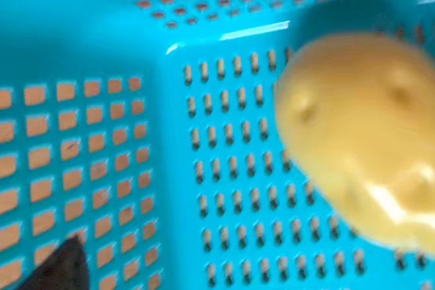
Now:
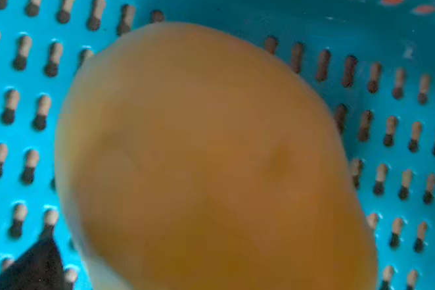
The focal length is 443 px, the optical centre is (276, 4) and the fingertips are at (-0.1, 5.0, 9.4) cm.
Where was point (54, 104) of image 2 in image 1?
[268, 121]
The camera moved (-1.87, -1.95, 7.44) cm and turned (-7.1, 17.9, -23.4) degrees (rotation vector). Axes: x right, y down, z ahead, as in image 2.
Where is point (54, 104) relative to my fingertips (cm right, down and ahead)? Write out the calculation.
In image 1: (268, 121)
Lens distortion: small
Without the rotation = (268, 121) rotated by (7.1, -17.9, 23.4) degrees = (92, 29)
Parallax in y = 29 − 104 = -75 px
Pixels from centre = 29 − 4 = 25 px
Depth = (focal length × move down − pixels from centre × move ahead) ÷ parallax = (443 × (-1.95) − 25 × 7.44) ÷ (-75) = (-863.85 − 186) ÷ (-75) = -1049.85 ÷ (-75) = 14.0 cm
Right of the camera ≈ -7.0 cm
Down from the camera ≈ 2.9 cm
From the fingertips = (right, down, depth) − fingertips = (-7.0, 2.9, 14.0) − (-0.1, 5.0, 9.4) = (-6.9, -2.1, 4.6) cm
Between the fingers? no
